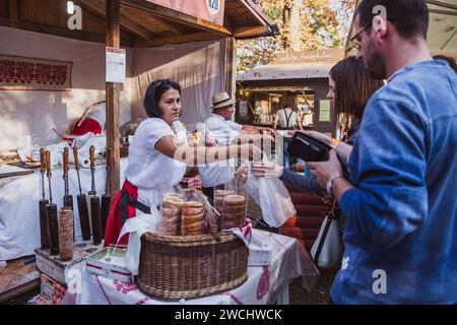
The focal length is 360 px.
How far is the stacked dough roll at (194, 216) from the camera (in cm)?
155.0
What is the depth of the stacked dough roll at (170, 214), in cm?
154.9
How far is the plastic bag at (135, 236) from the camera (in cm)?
152.1
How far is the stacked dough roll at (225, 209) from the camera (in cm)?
173.2
